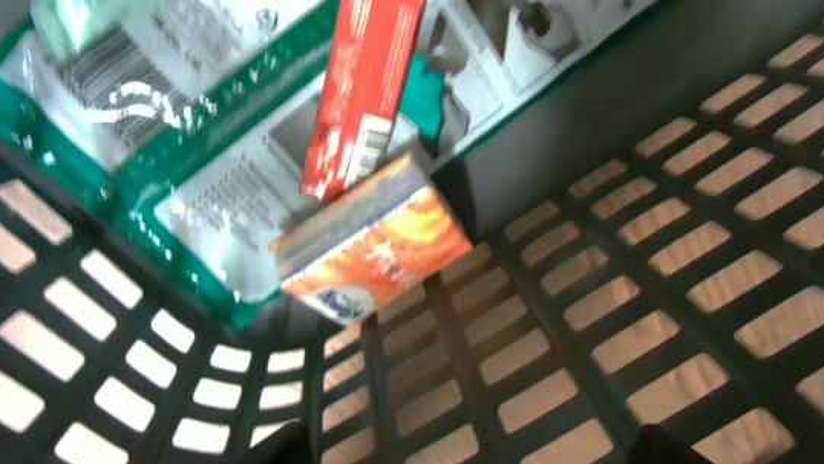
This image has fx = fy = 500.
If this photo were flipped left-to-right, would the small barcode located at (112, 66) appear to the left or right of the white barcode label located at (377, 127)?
right
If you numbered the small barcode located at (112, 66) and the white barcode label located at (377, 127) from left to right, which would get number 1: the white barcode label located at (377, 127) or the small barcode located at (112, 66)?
the small barcode
